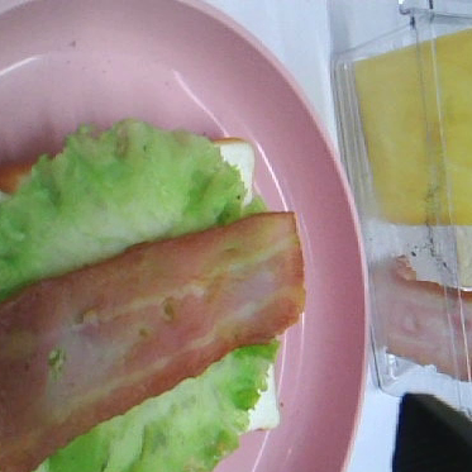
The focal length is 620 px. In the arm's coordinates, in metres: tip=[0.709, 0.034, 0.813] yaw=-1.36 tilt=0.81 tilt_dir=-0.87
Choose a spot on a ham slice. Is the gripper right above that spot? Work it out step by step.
Ham slice: pixel (94, 341)
Going straight down, the gripper lands at: (56, 398)
Offset right in the image ≈ 0.011 m
Offset up in the image ≈ 0.013 m
Image right, in the arm's axes = (cos(yaw), sin(yaw)) = (cos(-1.36), sin(-1.36)) = (0.209, -0.978)
Image up, in the arm's axes = (-sin(yaw), cos(yaw)) = (0.978, 0.209)
Move = offset right · image right + offset up · image up = 0.011 · (0.209, -0.978) + 0.013 · (0.978, 0.209) = (0.015, -0.008) m
New position = tip + move = (0.709, 0.034) + (0.015, -0.008) = (0.724, 0.026) m
Distance to move = √(0.015² + (-0.008)²) = 0.017 m
Lined up (within 0.02 m)? 0.017 < 0.02, so yes
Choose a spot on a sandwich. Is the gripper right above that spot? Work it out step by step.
Sandwich: pixel (138, 199)
Going straight down, the gripper lands at: (56, 398)
Offset right in the image ≈ 0.031 m
Offset up in the image ≈ 0.053 m
Image right, in the arm's axes = (cos(yaw), sin(yaw)) = (cos(-1.36), sin(-1.36)) = (0.209, -0.978)
Image up, in the arm's axes = (-sin(yaw), cos(yaw)) = (0.978, 0.209)
Move = offset right · image right + offset up · image up = 0.031 · (0.209, -0.978) + 0.053 · (0.978, 0.209) = (0.058, -0.019) m
New position = tip + move = (0.709, 0.034) + (0.058, -0.019) = (0.767, 0.015) m
Distance to move = √(0.058² + (-0.019)²) = 0.061 m
Lined up (within 0.02 m)? 0.061 ≥ 0.02, so no
